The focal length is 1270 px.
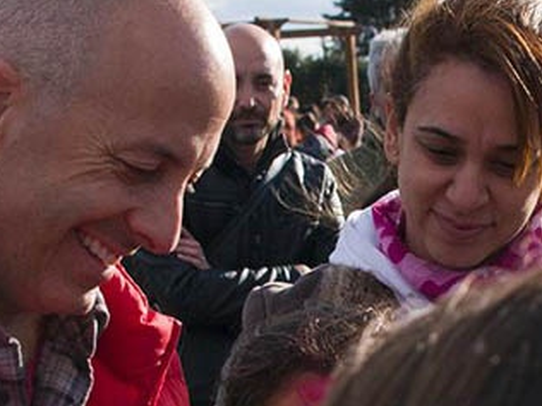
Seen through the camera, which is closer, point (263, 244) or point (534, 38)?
point (534, 38)

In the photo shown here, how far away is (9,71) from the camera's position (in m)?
2.02

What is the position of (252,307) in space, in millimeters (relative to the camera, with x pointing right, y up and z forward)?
(-41, -242, 2932)

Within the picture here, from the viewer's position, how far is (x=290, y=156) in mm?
4634

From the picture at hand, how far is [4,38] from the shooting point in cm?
207

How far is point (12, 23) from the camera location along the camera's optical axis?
208 cm

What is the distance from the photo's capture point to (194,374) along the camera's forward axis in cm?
419

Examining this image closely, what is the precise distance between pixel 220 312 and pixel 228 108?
6.54 ft

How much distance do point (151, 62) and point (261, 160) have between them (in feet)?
8.29

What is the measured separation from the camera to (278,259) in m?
4.37

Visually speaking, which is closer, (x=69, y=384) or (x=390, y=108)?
(x=69, y=384)

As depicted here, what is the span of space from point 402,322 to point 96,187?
99 cm

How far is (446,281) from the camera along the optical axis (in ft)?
8.72

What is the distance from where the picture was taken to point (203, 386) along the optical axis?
4173 mm

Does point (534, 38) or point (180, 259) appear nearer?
point (534, 38)

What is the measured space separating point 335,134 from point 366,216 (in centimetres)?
960

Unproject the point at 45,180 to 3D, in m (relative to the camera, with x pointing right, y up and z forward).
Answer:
(-0.35, 0.03, 2.02)

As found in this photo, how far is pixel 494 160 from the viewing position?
2593 millimetres

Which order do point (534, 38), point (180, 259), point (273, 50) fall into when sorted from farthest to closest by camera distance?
point (273, 50), point (180, 259), point (534, 38)

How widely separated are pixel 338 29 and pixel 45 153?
12.3 meters

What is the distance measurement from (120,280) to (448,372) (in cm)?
134

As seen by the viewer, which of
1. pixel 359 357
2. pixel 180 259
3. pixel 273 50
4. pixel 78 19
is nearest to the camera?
pixel 359 357

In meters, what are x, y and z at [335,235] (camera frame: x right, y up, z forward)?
(0.23, -0.12, 4.50)
